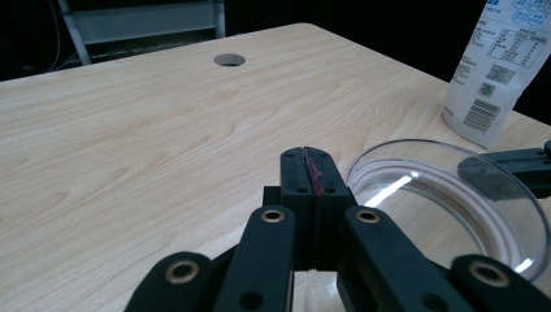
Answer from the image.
Pixel [169, 280] vs the pouch at pixel [500, 65], which is nearer the lens? Use a full sentence.
Answer:
Pixel [169, 280] and the pouch at pixel [500, 65] differ in depth, and the closer of them is pixel [169, 280].
Which of these two is further from the camera: pixel [183, 40], pixel [102, 26]? Use a full sentence.
Answer:
Of pixel [183, 40] and pixel [102, 26], the more remote from the camera is pixel [183, 40].
depth of pixel [517, 60]
Use a full sentence.
Answer:
The camera sees pixel [517, 60] at a depth of 275 millimetres.
Depth to pixel [179, 173], please. Use a full sentence.
Answer:
The depth of pixel [179, 173] is 258 millimetres.
What's the distance to pixel [174, 16] from the camera position? Use a full sentence.
Answer:
Pixel [174, 16] has a depth from the camera of 1479 millimetres.
Work out how far pixel [174, 16] is from the pouch at pixel [500, 65]. Use a full sentence.
Answer:
The distance separating pixel [174, 16] and the pouch at pixel [500, 65] is roughly 1558 millimetres.
